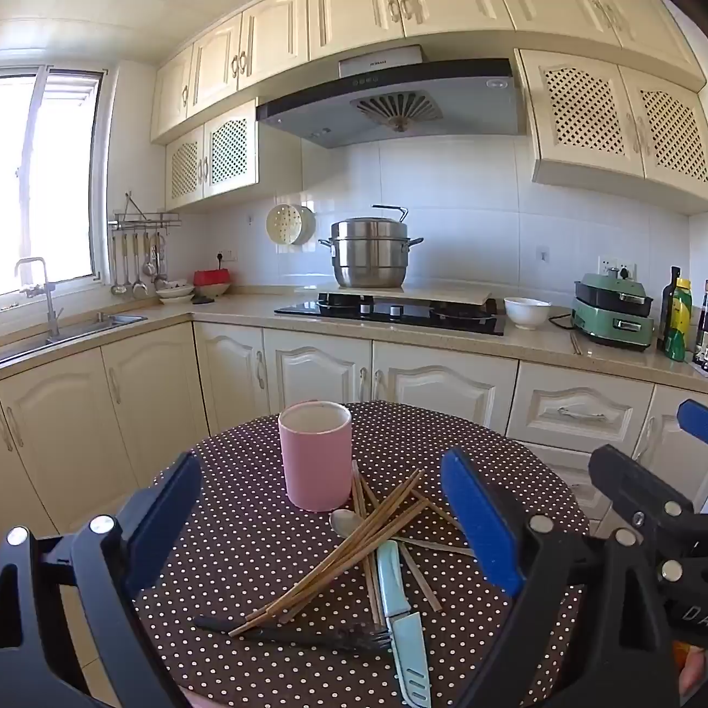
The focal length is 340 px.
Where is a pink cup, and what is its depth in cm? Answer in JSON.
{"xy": [315, 455], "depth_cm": 34.2}
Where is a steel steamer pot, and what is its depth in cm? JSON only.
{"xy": [368, 252], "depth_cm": 107.0}
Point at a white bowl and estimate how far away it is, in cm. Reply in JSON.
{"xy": [526, 311], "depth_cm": 81.6}
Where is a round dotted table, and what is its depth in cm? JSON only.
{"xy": [240, 544], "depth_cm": 31.2}
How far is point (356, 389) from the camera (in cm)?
99.8
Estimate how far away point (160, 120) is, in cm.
133.5
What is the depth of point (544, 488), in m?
0.352
